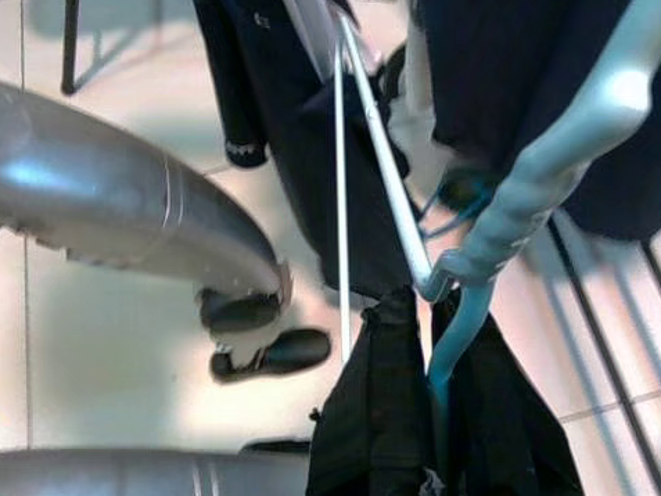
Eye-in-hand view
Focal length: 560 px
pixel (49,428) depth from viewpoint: 855 millimeters
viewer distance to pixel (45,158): 340 millimeters
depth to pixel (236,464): 382 millimeters
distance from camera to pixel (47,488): 282 millimeters
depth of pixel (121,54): 1128 millimeters
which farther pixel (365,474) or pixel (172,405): Pixel (172,405)
